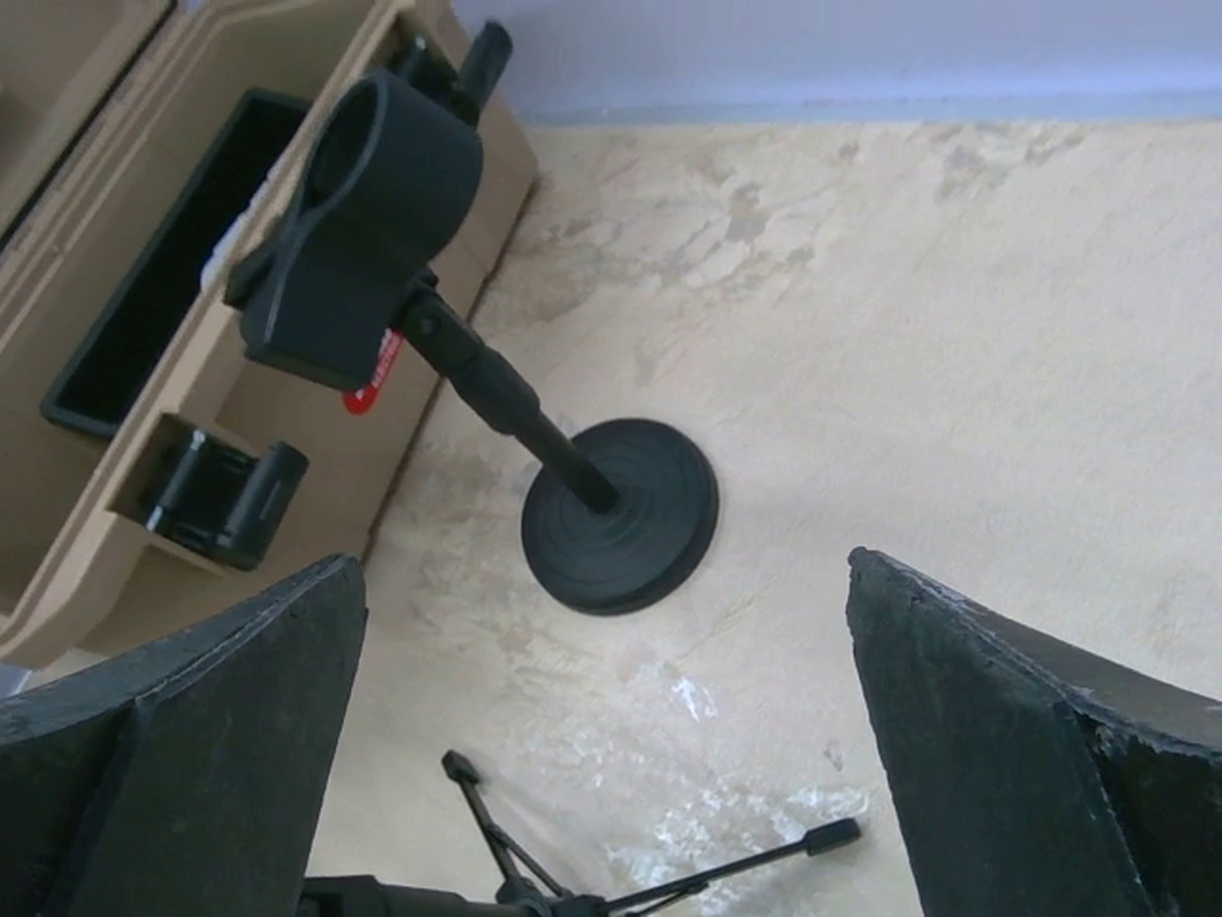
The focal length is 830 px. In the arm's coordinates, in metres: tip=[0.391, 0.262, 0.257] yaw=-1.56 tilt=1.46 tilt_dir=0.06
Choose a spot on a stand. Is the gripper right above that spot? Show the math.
Stand: at (337, 281)
Where the gripper would land: (866, 865)
Gap right in the picture ≈ -0.094 m
Gap up in the picture ≈ 0.139 m
Picture right, in the arm's axes = (cos(yaw), sin(yaw)) = (cos(-1.56), sin(-1.56)) = (0.011, -1.000)
Picture up, in the arm's axes = (-sin(yaw), cos(yaw)) = (1.000, 0.011)
Move = gap right × picture right + gap up × picture up = -0.094 × (0.011, -1.000) + 0.139 × (1.000, 0.011) = (0.138, 0.096) m
New position = tip + move = (0.391, 0.262) + (0.138, 0.096) = (0.529, 0.358) m
Distance to move = √(0.138² + 0.096²) = 0.168 m
Lined up (within 0.02 m)? 0.168 ≥ 0.02, so no
